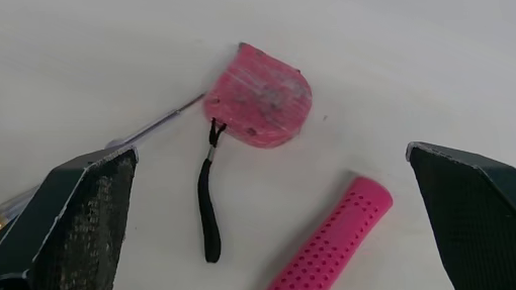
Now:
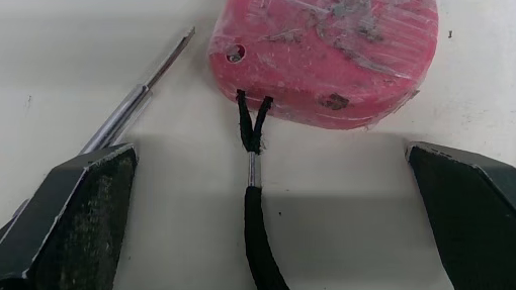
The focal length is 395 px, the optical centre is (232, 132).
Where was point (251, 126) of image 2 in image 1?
[214, 133]
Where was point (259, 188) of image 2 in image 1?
[210, 161]
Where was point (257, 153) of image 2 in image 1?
[214, 146]
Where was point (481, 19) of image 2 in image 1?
[342, 114]
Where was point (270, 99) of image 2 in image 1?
[225, 124]
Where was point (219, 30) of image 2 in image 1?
[211, 90]
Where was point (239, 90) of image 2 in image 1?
[213, 117]
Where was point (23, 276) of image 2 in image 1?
on the gripper
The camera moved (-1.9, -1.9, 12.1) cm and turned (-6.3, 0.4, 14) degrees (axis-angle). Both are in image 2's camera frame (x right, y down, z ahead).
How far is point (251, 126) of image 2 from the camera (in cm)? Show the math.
Match in image 1: (214, 133)
Lens distortion: small
With the camera's turn undone = (214, 133) rotated by (6.3, -0.4, -14) degrees = (207, 95)
Disparity in x = 207 − 251 = -44 px
Pixels from centre = 207 − 232 = -25 px
Depth = (focal length × move right − pixels from centre × move ahead) ÷ disparity = (395 × (-1.9) − (-25) × 12.1) ÷ (-44) = (-750.5 − (-302.5)) ÷ (-44) = -448 ÷ (-44) = 10.2 cm
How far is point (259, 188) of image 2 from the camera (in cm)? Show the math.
Match in image 1: (210, 161)
Lens distortion: small
With the camera's turn undone = (210, 161) rotated by (6.3, -0.4, -14) degrees = (210, 123)
Disparity in y = 123 − 188 = -65 px
Pixels from centre = 123 − 132 = -9 px
Depth = (focal length × move down − pixels from centre × move ahead) ÷ disparity = (395 × (-1.9) − (-9) × 12.1) ÷ (-65) = (-750.5 − (-108.9)) ÷ (-65) = -641.6 ÷ (-65) = 9.9 cm
